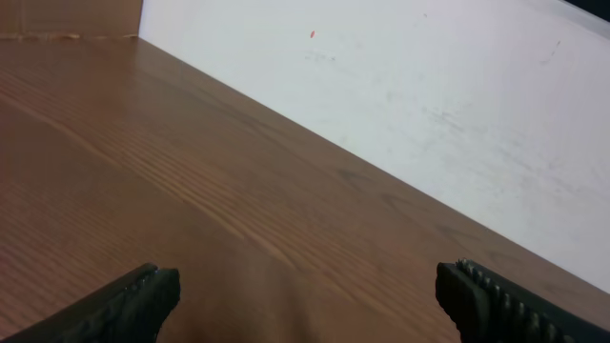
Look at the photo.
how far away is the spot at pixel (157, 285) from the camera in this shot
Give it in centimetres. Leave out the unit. 9.3
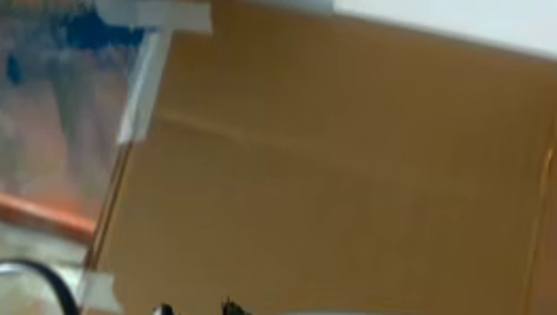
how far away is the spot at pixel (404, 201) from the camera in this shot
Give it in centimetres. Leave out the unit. 102.3
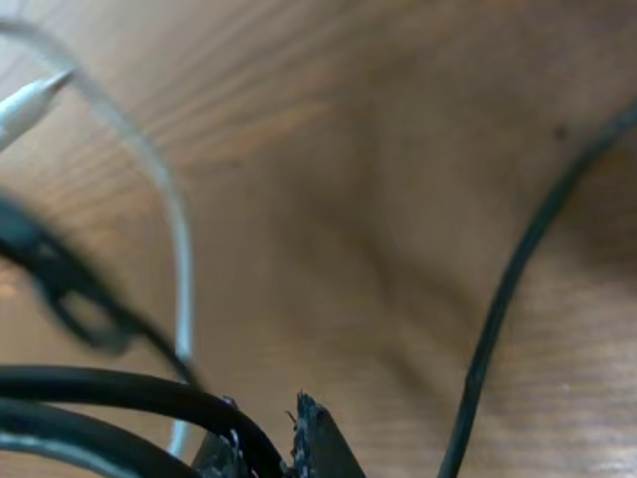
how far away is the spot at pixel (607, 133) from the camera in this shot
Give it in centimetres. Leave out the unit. 16.6
